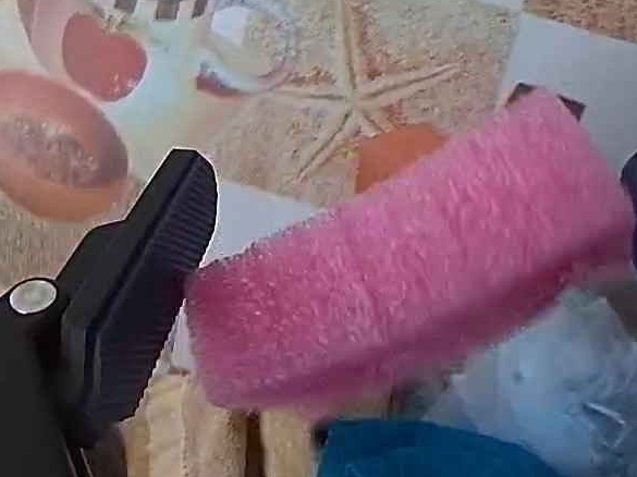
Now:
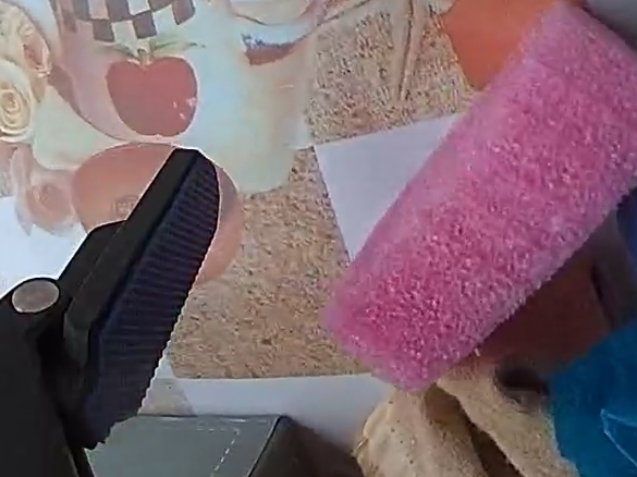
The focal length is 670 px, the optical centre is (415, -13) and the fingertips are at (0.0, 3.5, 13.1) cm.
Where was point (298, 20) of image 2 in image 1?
[254, 78]
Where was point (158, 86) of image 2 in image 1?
[109, 54]
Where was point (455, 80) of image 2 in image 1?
[346, 188]
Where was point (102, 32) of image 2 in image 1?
out of view
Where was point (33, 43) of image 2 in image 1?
out of view
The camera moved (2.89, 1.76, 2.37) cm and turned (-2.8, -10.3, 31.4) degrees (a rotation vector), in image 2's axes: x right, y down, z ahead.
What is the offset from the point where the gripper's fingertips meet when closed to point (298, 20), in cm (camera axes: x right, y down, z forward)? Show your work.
Same point in image 1: (254, 78)
Lens distortion: small
Corrected for the turn = (254, 78) rotated by (2.8, 10.3, -31.4) degrees = (432, 82)
Disparity in x = 432 - 298 = 134 px
Pixels from centre = 432 - 415 = 17 px
Depth = (focal length · move right - pixels from centre · move ahead) / disparity = (670 · 2.89 - 17 · 2.37) / 134 = (1936.3 - 40.29) / 134 = 1896.01 / 134 = 14.1 cm
Right of the camera = (x - centre x) · depth / focal length = (298 - 415) · 14.1 / 670 = -2.5 cm
Down from the camera = (y - centre y) · depth / focal length = (20 - (-13)) · 14.1 / 670 = 0.7 cm
From the fingertips = (right, down, depth) - fingertips = (-2.5, 0.7, 14.1) - (0.0, 3.5, 13.1) = (-2.5, -2.8, 1.0) cm
Between the fingers? no
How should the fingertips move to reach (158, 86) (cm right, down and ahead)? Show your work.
Same point in image 1: (109, 54)
Lens distortion: significant, but it mostly cancels in the depth
Corrected for the turn = (109, 54) rotated by (2.8, 10.3, -31.4) degrees = (306, 129)
Disparity in x = 306 - 158 = 148 px
Pixels from centre = 306 - 415 = -109 px
Depth = (focal length · move right - pixels from centre · move ahead) / disparity = (670 · 2.89 - (-109) · 2.37) / 148 = (1936.3 - (-258.33)) / 148 = 2194.63 / 148 = 14.8 cm
Right of the camera ≈ -6.1 cm
Down from the camera ≈ 2.3 cm
From the fingertips = (right, down, depth) - fingertips = (-6.1, 2.3, 14.8) - (0.0, 3.5, 13.1) = (-6.1, -1.2, 1.7) cm
Between the fingers? no
